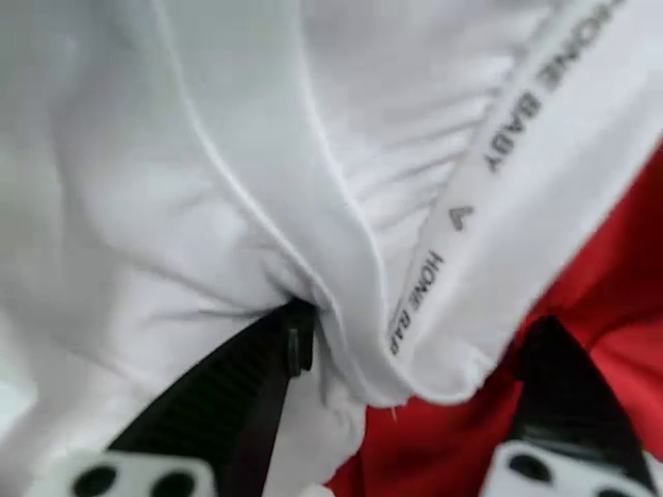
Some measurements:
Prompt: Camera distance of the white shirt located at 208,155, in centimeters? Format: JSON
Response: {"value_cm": 13.7}

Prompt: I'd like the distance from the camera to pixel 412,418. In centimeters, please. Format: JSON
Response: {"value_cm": 16.6}

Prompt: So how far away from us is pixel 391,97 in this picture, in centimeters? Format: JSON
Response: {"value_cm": 13.0}

